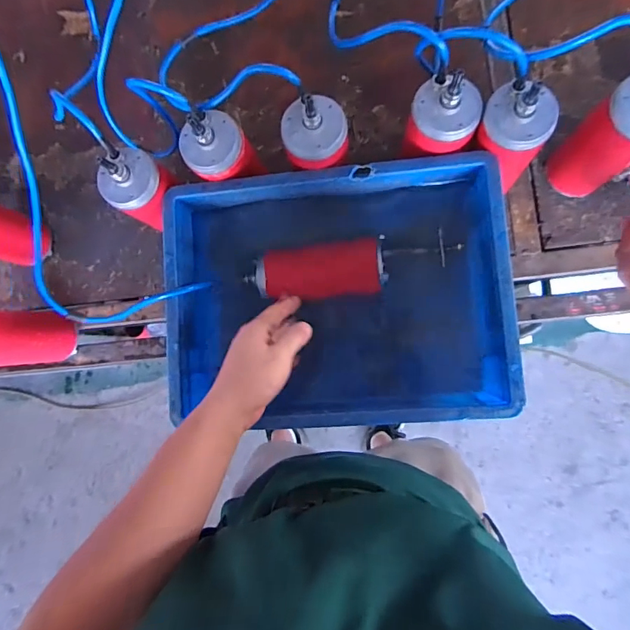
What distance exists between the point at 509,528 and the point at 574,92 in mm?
1208

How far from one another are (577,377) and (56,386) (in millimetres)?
1739

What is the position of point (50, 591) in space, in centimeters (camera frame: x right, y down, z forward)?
(-20.4, 21.3, 34.0)

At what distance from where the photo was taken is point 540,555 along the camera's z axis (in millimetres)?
1272

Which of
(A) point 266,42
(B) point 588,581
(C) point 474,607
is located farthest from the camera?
(B) point 588,581

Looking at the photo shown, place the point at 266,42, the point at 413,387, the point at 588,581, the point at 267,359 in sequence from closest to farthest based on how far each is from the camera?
the point at 267,359
the point at 413,387
the point at 266,42
the point at 588,581

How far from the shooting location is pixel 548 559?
126.7 cm

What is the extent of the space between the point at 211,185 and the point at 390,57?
346mm

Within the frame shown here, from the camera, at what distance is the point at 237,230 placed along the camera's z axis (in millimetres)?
567

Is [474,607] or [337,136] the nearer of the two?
[474,607]

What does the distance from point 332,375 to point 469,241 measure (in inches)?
10.22

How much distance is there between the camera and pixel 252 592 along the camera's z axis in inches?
11.05

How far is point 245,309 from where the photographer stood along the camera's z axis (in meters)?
0.597

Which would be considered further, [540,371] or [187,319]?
[540,371]

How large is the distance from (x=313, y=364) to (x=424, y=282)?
19.2 cm

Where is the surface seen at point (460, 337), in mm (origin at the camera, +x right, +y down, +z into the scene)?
(198, 30, 576)

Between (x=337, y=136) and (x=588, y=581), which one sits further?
(x=588, y=581)

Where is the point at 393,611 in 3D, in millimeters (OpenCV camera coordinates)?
(48, 182, 266)

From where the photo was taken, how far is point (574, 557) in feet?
4.087

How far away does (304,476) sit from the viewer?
0.474m

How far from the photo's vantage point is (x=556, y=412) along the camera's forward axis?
128.4 centimetres

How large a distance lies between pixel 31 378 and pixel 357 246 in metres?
1.487

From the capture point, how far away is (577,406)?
4.203 ft
